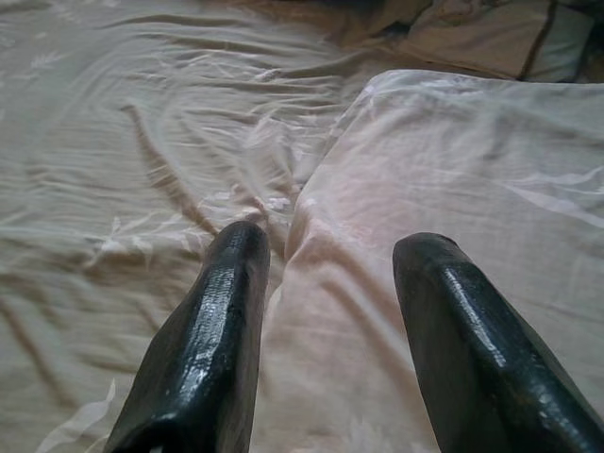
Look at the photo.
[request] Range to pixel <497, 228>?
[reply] 11.8 in.
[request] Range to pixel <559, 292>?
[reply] 10.3 in.
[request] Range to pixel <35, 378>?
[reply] 12.4 in.
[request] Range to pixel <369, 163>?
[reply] 14.2 in.
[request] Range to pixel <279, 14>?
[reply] 30.1 in.
